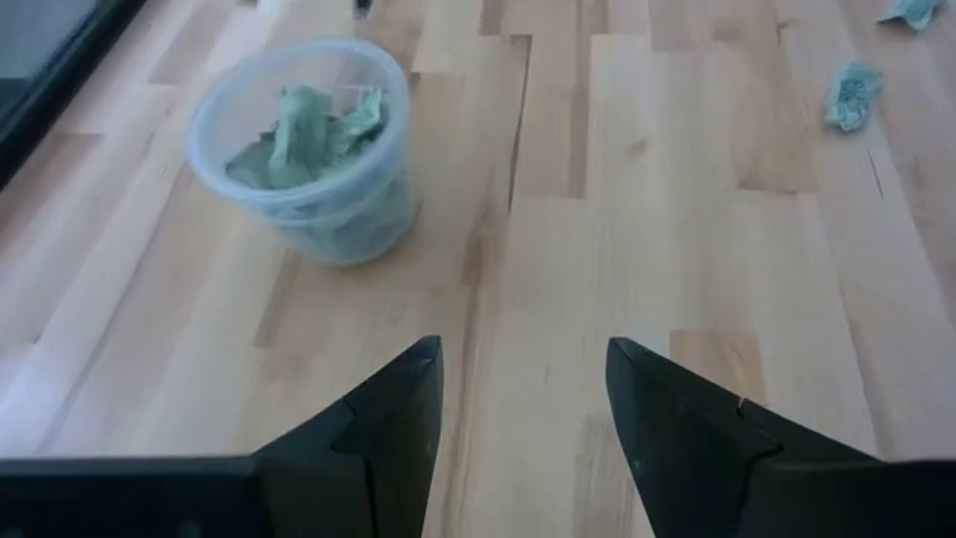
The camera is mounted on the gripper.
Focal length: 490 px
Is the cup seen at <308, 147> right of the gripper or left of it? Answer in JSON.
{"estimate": "left"}

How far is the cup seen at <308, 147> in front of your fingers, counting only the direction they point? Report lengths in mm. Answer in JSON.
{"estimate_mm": 141}

